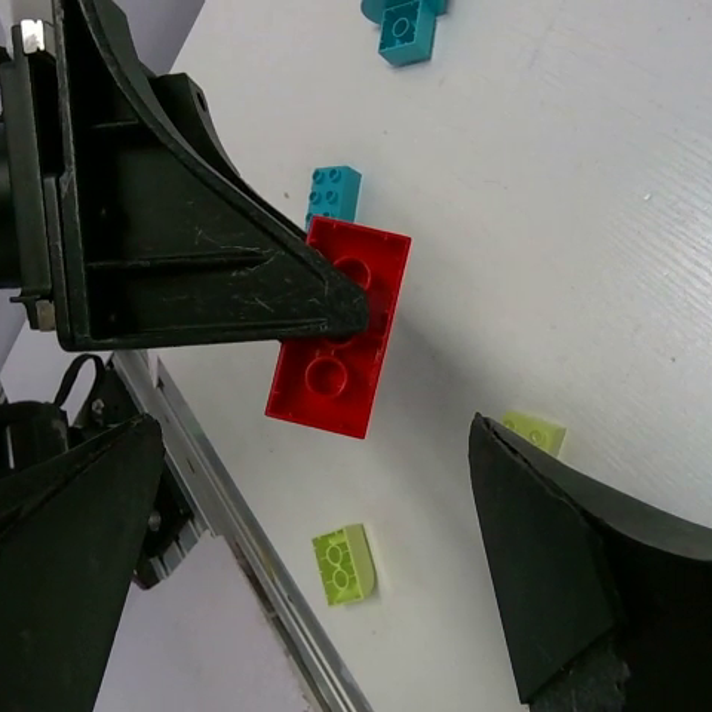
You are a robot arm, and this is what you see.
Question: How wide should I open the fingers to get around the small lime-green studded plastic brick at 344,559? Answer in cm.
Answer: Just about 3.8 centimeters.

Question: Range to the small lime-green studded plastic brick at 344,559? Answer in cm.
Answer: Maybe 39.2 centimeters.

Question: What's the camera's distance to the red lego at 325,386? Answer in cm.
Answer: That's 17.9 centimeters.

